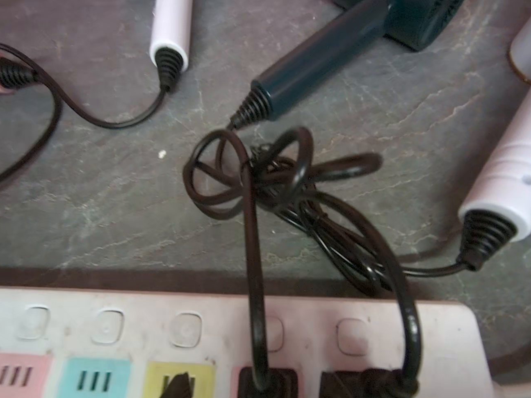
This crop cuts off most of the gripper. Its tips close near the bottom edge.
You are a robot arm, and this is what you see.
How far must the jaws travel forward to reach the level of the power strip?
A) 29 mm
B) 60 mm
A)
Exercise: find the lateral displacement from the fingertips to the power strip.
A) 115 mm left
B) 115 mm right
A)
